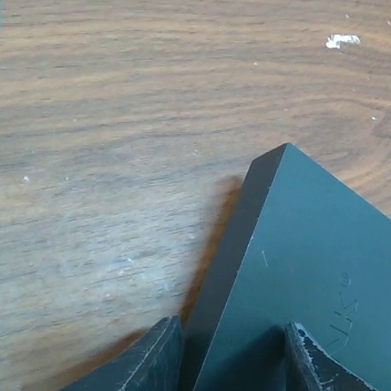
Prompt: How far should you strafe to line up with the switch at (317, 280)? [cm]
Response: My estimate is 3.1cm to the right.

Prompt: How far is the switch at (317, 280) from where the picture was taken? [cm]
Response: The switch at (317, 280) sits about 16.2cm away.

